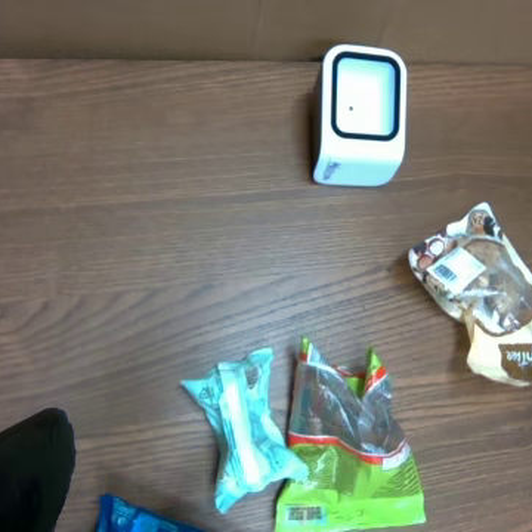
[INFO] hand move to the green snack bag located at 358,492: 1.3 inches right, 11.6 inches down and 8.8 inches forward
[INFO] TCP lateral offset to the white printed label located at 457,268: 5.6 inches right
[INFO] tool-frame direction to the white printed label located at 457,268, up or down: down
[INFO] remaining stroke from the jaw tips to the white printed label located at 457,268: 14.8 inches
